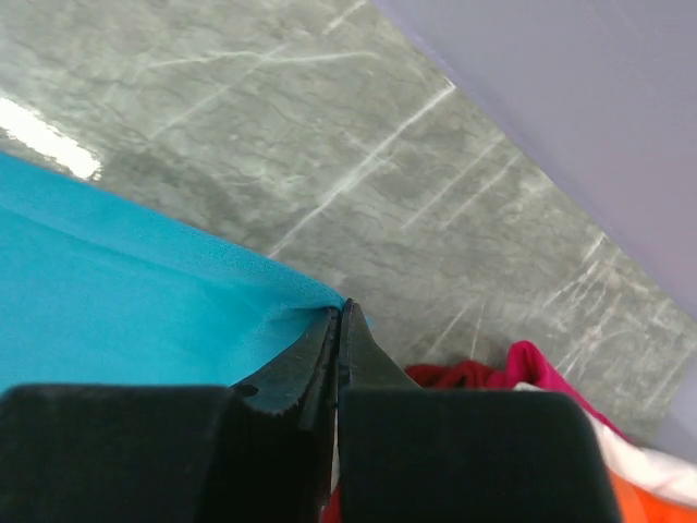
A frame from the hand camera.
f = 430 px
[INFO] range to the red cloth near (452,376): 24.0 cm
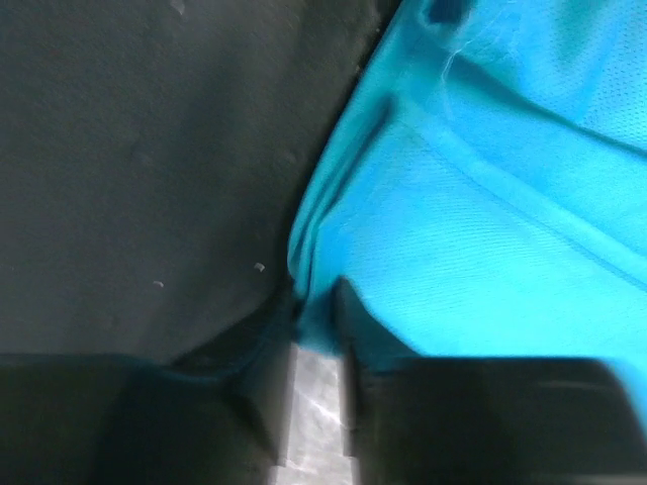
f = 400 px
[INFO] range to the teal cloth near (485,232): 14.2 cm
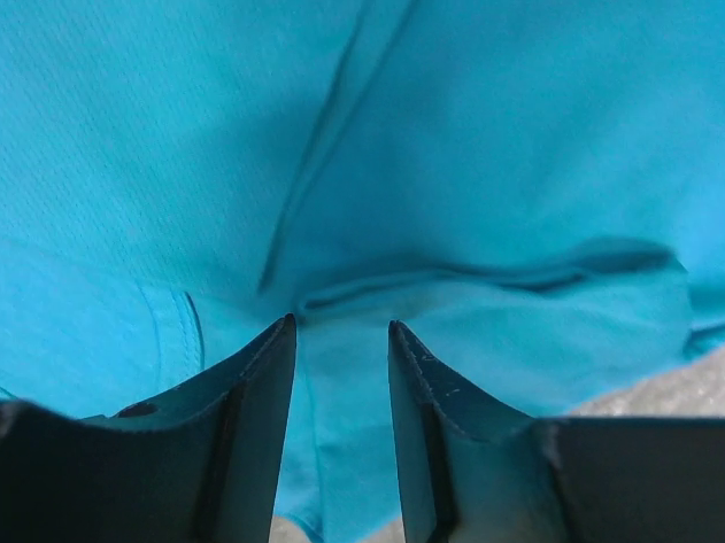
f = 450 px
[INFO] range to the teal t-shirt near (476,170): 13.6 cm
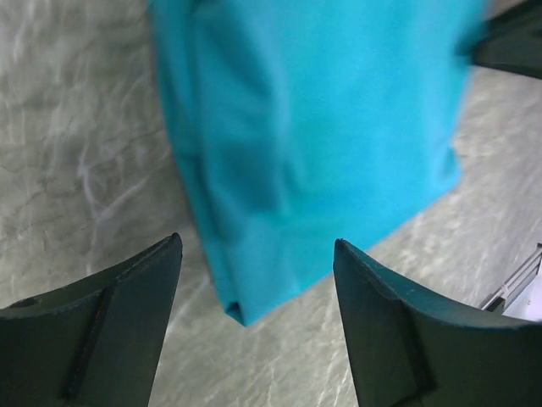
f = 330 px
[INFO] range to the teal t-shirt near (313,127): 18.2 cm
